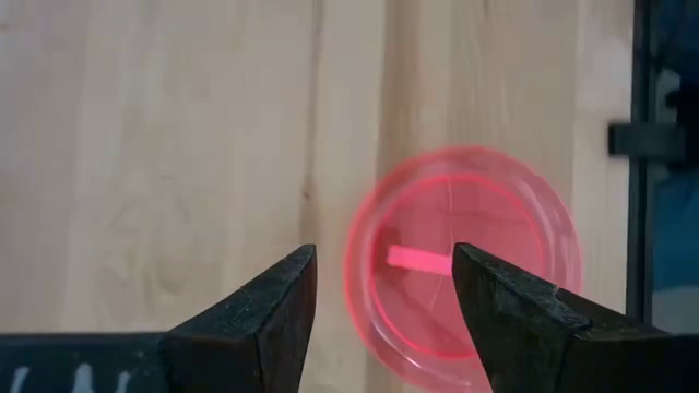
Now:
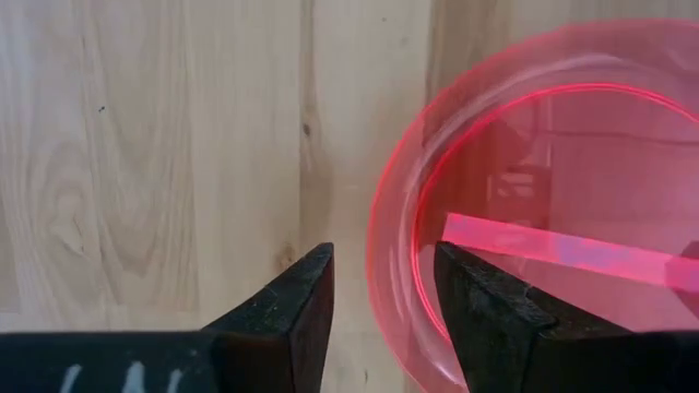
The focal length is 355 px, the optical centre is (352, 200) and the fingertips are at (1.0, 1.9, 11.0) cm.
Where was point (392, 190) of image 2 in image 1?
[359, 233]
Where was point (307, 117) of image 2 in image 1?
[307, 188]
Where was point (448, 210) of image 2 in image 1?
[391, 243]
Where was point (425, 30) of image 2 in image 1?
[376, 140]
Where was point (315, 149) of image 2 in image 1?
[311, 208]
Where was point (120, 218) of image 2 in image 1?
[165, 253]
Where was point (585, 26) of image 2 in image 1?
[455, 147]
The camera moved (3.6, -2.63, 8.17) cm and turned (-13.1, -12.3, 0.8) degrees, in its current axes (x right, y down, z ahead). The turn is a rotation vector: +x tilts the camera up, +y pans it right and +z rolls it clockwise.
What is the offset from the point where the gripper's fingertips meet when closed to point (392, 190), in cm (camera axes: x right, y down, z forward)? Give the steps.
In image 1: (359, 233)
Lens distortion: small
With the camera's turn undone = (359, 233) rotated by (13.1, 12.3, -0.8) degrees = (437, 150)
Shift in x = 437 - 392 = 45 px
Pixels from centre = 437 - 352 = 85 px
Depth = (focal length × move right - pixels from centre × move ahead) / shift = (355 × 3.6 - 85 × 8.17) / 45 = (1278 - 694.45) / 45 = 583.55 / 45 = 13.0 cm
Right of the camera = (x - centre x) × depth / focal length = (392 - 352) × 13.0 / 355 = 1.5 cm
Down from the camera = (y - centre y) × depth / focal length = (190 - 200) × 13.0 / 355 = -0.4 cm
From the fingertips = (right, down, depth) - fingertips = (1.5, -0.4, 13.0) - (1.0, 1.9, 11.0) = (0.5, -2.3, 2.0) cm
If I closed now, would that point be between the fingertips? no
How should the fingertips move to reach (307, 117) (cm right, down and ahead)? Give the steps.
In image 1: (307, 188)
Lens distortion: small
With the camera's turn undone = (307, 188) rotated by (13.1, 12.3, -0.8) degrees = (383, 105)
Shift in x = 383 - 307 = 76 px
Pixels from centre = 383 - 352 = 31 px
Depth = (focal length × move right - pixels from centre × move ahead) / shift = (355 × 3.6 - 31 × 8.17) / 76 = (1278 - 253.27) / 76 = 1024.73 / 76 = 13.5 cm
Right of the camera = (x - centre x) × depth / focal length = (307 - 352) × 13.5 / 355 = -1.7 cm
Down from the camera = (y - centre y) × depth / focal length = (117 - 200) × 13.5 / 355 = -3.2 cm
From the fingertips = (right, down, depth) - fingertips = (-1.7, -3.2, 13.5) - (1.0, 1.9, 11.0) = (-2.7, -5.1, 2.5) cm
If I closed now, would that point be between the fingertips? no
